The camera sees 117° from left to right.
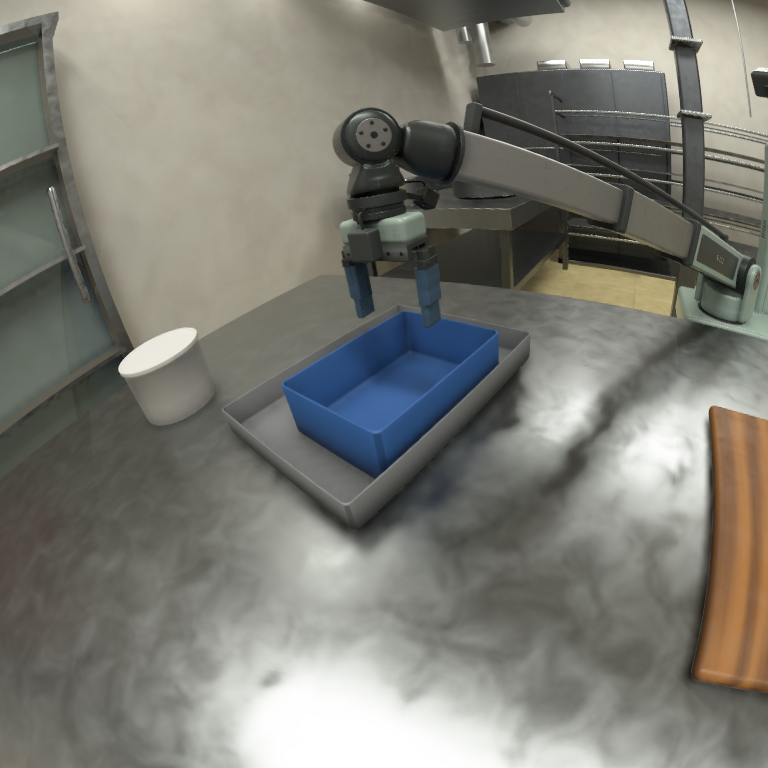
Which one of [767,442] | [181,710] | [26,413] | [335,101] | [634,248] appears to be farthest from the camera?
[634,248]

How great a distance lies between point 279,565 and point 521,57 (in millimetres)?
6102

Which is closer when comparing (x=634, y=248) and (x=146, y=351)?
(x=146, y=351)

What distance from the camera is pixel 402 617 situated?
310mm

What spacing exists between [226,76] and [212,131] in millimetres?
413

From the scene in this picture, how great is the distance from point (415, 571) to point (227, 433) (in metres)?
0.41

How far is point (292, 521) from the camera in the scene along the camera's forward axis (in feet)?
1.41

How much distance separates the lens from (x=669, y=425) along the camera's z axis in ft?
1.44

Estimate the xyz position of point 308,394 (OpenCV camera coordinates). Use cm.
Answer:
(-11.6, 1.6, 56.8)

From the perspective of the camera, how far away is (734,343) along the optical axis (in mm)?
567

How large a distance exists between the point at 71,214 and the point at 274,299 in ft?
3.51

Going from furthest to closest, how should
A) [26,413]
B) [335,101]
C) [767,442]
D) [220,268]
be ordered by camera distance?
[335,101]
[220,268]
[26,413]
[767,442]

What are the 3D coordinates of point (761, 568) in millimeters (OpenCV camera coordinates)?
(392, 192, 211)

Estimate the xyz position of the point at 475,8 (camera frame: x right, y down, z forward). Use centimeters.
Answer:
(86.9, -356.7, 220.0)

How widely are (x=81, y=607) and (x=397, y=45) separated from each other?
4.33 m

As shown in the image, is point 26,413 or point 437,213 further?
point 437,213

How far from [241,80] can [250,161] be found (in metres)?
0.59

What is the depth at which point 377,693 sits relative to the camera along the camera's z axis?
24.7 cm

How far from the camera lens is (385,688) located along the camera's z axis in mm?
251

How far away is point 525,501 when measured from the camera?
399mm

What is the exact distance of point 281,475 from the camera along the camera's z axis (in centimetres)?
50.2

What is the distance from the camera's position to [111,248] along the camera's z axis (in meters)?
1.48

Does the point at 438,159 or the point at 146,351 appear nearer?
the point at 438,159
